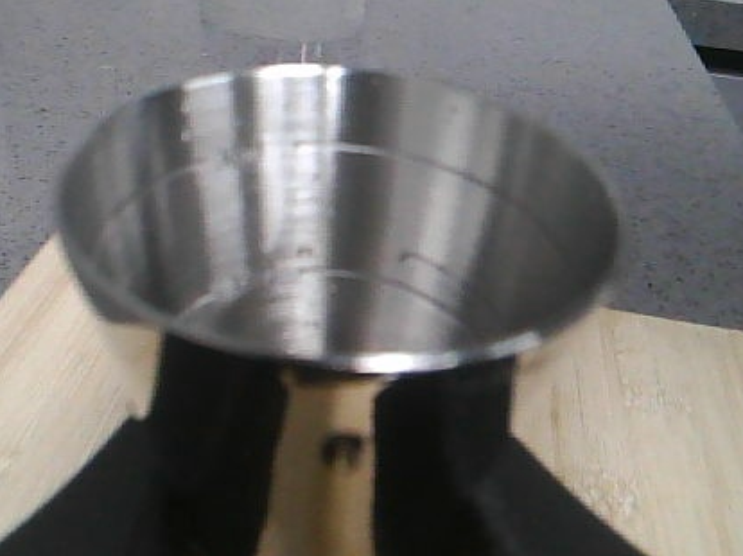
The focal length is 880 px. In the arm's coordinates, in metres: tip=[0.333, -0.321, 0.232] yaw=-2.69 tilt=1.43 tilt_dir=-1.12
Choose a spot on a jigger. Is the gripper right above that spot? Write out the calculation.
Jigger: pixel (341, 243)
Going straight down, the gripper lands at: (310, 412)
Gap right in the picture ≈ 0.002 m
Gap up in the picture ≈ -0.005 m (as if seen from straight overhead; perspective puts the point's pixel above the landing spot)
Picture right, in the arm's axes = (cos(yaw), sin(yaw)) = (cos(-2.69), sin(-2.69)) = (-0.900, -0.436)
Picture up, in the arm's axes = (-sin(yaw), cos(yaw)) = (0.436, -0.900)
Move = gap right × picture right + gap up × picture up = 0.002 × (-0.900, -0.436) + (-0.005) × (0.436, -0.900) = (-0.004, 0.004) m
New position = tip + move = (0.333, -0.321) + (-0.004, 0.004) = (0.329, -0.317) m
Length of the move = √((-0.004)² + 0.004²) = 0.006 m
Lined up (within 0.02 m)? 0.006 < 0.02, so yes
